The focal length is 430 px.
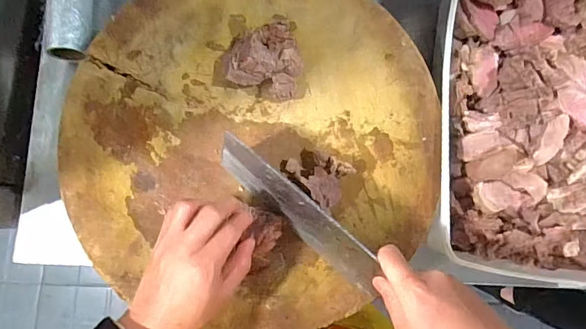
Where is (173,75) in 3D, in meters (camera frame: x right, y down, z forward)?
(-0.132, -0.098, 0.473)

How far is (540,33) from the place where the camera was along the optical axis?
0.502 meters

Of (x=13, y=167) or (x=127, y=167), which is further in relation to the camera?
(x=13, y=167)

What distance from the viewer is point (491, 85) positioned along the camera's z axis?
49.9cm

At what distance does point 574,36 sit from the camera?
0.501 m

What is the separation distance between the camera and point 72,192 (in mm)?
453

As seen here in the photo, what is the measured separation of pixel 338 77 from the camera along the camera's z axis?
484mm

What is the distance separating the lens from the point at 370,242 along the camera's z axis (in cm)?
46.3

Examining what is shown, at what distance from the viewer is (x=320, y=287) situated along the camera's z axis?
1.491 ft

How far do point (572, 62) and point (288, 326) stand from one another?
432mm

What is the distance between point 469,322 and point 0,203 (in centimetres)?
54.7

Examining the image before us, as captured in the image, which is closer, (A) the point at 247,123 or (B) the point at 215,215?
(B) the point at 215,215

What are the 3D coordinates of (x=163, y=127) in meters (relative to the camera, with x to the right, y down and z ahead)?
(-0.142, -0.041, 0.468)

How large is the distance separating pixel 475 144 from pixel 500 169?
0.038 metres

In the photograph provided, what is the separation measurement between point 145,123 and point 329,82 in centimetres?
20.8

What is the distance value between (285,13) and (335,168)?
0.187 m

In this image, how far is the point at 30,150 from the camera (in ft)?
1.842

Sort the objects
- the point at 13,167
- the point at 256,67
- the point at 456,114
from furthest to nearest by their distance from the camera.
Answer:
1. the point at 13,167
2. the point at 456,114
3. the point at 256,67

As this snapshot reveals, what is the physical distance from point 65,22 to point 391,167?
0.436 m

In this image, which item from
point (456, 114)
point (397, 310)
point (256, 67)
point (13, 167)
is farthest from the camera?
point (13, 167)

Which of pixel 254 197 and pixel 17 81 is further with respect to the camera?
pixel 17 81

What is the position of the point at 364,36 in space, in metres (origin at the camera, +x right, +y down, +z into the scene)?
(0.081, -0.146, 0.486)

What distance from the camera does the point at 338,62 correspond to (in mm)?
484
